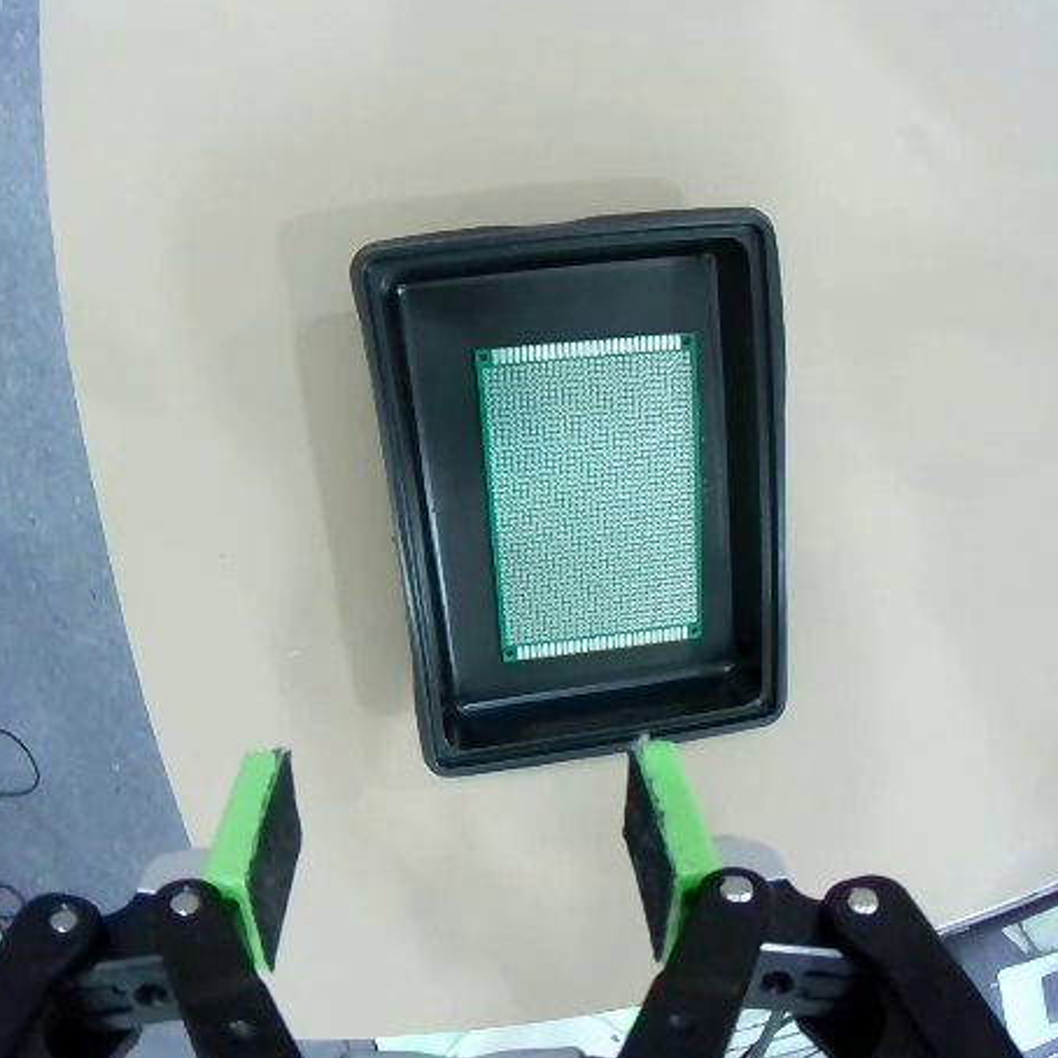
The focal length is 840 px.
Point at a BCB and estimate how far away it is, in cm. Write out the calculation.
Pixel: (595, 499)
Endpoints: (585, 341), (610, 648)
Span in pixels = √((610 - 585)² + (648 - 341)²) = 308 px
Physical span ≈ 11.7 cm
Depth = focal length × physical span / span in pixels = 840 × 11.7 / 308 = 31.9 cm
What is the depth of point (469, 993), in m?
0.38
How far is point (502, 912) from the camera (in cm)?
36.3
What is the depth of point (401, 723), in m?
0.33
